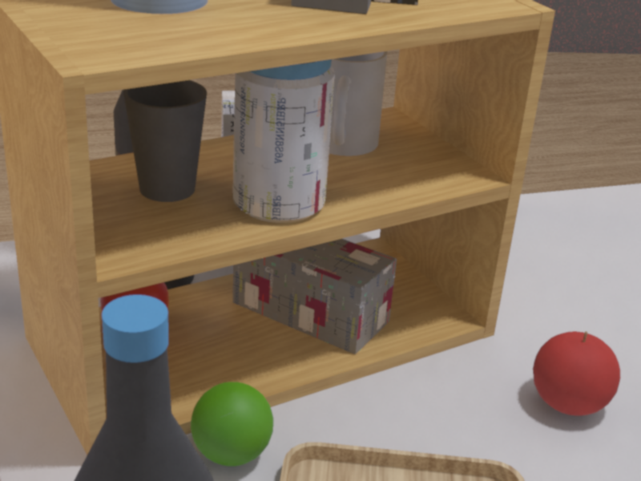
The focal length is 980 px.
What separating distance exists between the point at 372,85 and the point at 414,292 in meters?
0.235

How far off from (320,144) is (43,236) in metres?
0.227

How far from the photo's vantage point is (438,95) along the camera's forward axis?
949 mm

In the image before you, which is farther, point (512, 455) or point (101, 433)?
point (512, 455)

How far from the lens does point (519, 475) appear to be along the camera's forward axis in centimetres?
78.2

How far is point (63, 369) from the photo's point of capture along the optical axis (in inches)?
31.69

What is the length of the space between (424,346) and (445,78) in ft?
0.840

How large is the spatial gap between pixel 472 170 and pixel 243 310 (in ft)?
0.854

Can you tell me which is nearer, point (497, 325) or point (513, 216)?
point (513, 216)

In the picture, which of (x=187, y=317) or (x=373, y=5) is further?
(x=187, y=317)

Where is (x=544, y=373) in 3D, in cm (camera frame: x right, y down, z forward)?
(19.5, 11.6, 85.5)

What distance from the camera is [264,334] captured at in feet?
3.051

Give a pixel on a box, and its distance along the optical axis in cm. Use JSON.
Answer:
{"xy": [321, 291], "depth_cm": 90.1}

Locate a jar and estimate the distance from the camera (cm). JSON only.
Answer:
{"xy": [282, 140], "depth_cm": 75.3}

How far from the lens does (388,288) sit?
0.929 metres

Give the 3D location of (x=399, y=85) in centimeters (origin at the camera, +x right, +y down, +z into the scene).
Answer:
(8.1, -15.9, 100.4)

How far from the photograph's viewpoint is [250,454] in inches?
30.28

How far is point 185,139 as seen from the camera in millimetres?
786

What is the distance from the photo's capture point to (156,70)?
65.0 centimetres

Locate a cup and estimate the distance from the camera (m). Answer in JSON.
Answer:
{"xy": [167, 137], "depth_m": 0.777}

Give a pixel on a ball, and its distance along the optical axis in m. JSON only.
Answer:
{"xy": [231, 423], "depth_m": 0.758}
